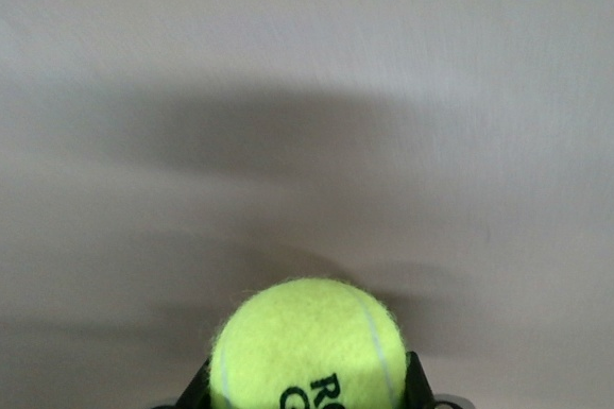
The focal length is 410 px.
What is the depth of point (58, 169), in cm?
17.0
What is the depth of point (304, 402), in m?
0.12
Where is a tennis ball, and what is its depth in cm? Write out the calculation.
Location: (308, 362)
Opposite edges: (209, 376), (404, 376)
Size in pixels = 404 - 209 = 195 px
Actual size ~ 6.1 cm
Distance from the camera = focal length * actual size / size in pixels = 410 * 6.1 / 195 = 12.8 cm
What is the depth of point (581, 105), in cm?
16.1
